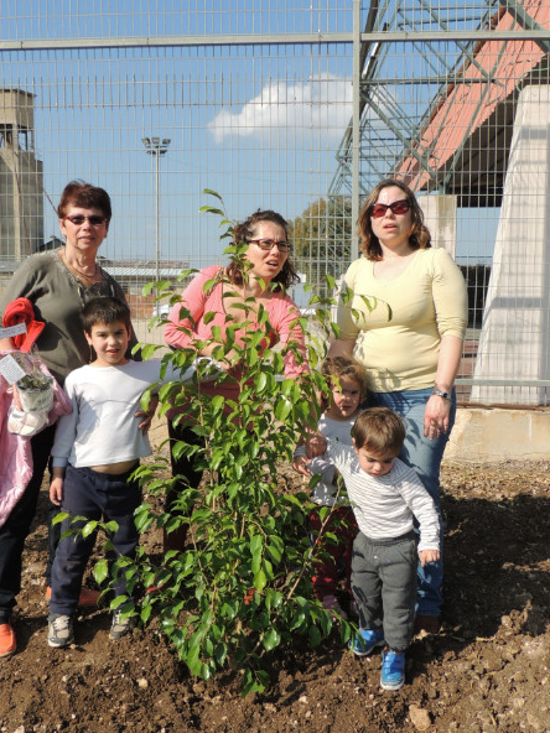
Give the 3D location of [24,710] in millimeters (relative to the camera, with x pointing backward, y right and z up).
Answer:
(-2445, -872, -1196)

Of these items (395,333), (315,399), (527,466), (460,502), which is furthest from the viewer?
(527,466)

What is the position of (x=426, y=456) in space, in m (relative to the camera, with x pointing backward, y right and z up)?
(-2.83, 0.59, -0.35)

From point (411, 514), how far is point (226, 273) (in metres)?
1.15

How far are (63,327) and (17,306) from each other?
0.69 ft

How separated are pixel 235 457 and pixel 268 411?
0.61 ft

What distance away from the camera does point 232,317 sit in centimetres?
239

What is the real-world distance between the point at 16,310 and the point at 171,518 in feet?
3.22

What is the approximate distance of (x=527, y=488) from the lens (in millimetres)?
4866

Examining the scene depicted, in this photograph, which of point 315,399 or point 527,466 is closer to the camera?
point 315,399

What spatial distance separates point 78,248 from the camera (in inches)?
112

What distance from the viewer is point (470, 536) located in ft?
12.9

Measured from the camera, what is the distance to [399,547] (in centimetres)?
265

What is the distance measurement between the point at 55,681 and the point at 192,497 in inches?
34.0

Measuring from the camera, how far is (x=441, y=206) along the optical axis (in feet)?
18.6

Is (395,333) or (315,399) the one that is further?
(395,333)

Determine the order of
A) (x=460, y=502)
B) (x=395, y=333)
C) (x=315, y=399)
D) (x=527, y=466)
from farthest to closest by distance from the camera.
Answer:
(x=527, y=466), (x=460, y=502), (x=395, y=333), (x=315, y=399)

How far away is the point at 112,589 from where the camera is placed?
3066 millimetres

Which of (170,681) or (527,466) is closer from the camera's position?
(170,681)

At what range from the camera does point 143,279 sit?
4613 mm

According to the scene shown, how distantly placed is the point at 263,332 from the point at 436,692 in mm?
1488

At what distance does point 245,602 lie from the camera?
254cm

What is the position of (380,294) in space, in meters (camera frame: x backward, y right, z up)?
(-2.80, 0.40, 0.28)
